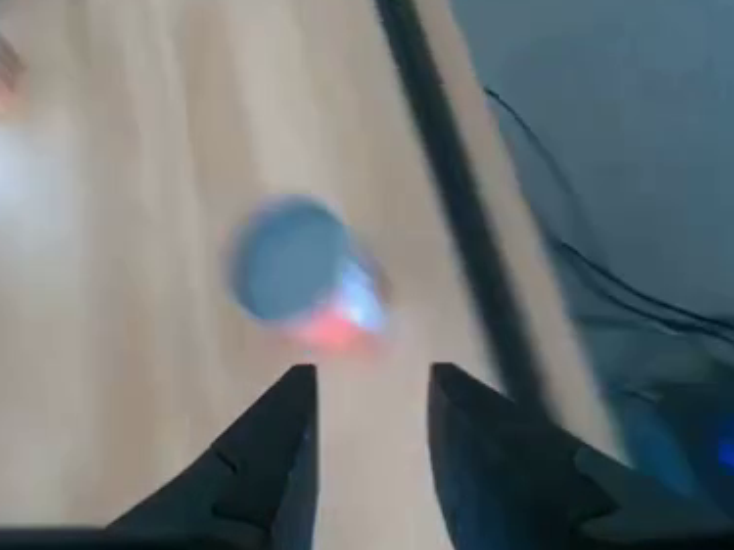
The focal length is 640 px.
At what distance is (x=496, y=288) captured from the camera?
0.312m

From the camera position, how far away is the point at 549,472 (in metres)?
0.067

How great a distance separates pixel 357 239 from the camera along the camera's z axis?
35.5cm

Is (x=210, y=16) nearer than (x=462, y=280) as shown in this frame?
No

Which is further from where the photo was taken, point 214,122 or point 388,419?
point 214,122

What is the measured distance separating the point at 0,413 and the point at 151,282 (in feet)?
0.475

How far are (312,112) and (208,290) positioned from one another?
5.04 inches

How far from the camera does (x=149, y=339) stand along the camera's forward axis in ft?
1.260

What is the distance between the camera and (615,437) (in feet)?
0.936

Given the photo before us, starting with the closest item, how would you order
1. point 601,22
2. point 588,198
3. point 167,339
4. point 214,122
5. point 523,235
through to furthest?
1. point 523,235
2. point 167,339
3. point 214,122
4. point 588,198
5. point 601,22

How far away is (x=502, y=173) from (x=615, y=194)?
91.1cm

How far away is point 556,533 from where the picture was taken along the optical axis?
0.201ft

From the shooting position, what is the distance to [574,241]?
3.796 ft

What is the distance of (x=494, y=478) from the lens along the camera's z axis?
76mm

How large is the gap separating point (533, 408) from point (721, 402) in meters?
0.383

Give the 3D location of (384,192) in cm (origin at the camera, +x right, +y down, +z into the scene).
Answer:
(0.9, -4.6, 35.8)

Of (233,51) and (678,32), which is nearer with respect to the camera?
(233,51)

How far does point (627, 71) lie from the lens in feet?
4.015

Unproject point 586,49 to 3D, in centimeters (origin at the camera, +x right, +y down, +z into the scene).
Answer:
(41.9, -43.4, 126.6)

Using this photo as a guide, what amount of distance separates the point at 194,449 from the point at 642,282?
36.91 inches

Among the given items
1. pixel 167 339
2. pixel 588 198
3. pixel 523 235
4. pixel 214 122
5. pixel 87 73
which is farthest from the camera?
pixel 588 198

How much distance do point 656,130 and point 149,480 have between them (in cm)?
110.4

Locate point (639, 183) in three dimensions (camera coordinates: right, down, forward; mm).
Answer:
(473, -161, 1152)
